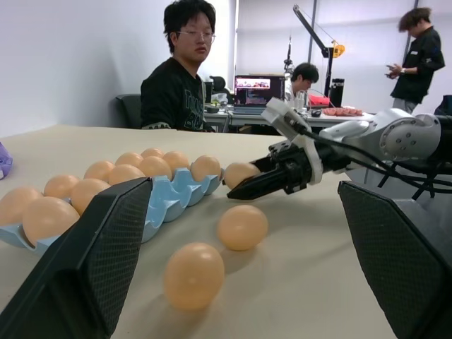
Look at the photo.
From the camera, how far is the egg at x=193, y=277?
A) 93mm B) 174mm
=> B
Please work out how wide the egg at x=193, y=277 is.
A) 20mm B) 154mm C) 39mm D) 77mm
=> C
